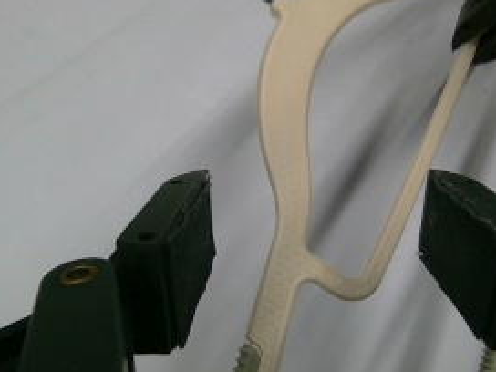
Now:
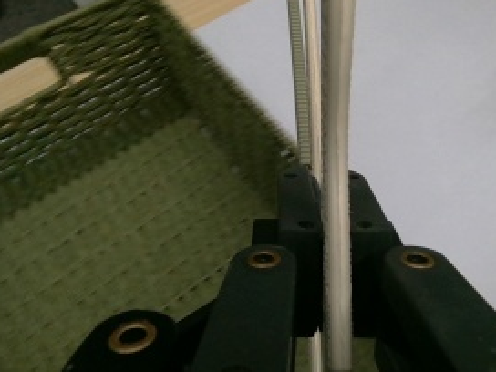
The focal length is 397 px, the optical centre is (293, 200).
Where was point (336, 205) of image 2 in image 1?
moved
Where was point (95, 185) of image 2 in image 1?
out of view
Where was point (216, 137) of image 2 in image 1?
out of view
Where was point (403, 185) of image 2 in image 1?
hidden
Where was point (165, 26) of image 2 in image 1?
out of view
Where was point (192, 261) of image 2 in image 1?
out of view
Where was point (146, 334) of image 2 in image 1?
on the gripper
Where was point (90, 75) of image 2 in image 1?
out of view
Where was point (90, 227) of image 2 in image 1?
out of view
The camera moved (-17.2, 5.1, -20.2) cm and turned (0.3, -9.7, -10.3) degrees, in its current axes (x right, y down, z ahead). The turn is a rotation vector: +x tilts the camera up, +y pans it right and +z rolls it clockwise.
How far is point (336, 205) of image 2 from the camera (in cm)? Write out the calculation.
In image 1: it moved, so can't triangulate
Depth by eye ≈ 7.7 cm
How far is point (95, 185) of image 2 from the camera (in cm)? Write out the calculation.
In image 1: out of view, so can't triangulate
Depth by eye ≈ 35.1 cm
